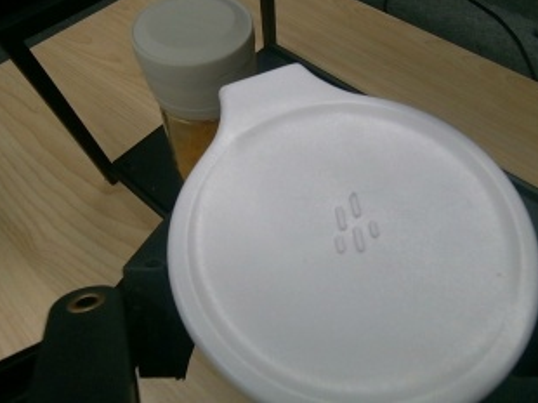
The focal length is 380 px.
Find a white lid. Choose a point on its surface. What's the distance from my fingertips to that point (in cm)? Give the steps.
Where the fingertips would meet: pixel (322, 216), depth ~ 11.2 cm
White lid: pixel (191, 30), depth ~ 16.9 cm
Forward = object depth - fingertip depth = 16.9 - 11.2 = 5.7 cm
Right of the fingertips ~ -5.4 cm
Down from the fingertips ~ -8.0 cm
Distance = sqrt(forward**2 + right**2 + down**2) = sqrt(5.7**2 + (-5.4)**2 + (-8.0)**2) = 11.2 cm
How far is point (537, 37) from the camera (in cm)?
140.5
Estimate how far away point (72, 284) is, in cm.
26.4
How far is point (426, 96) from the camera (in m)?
0.364
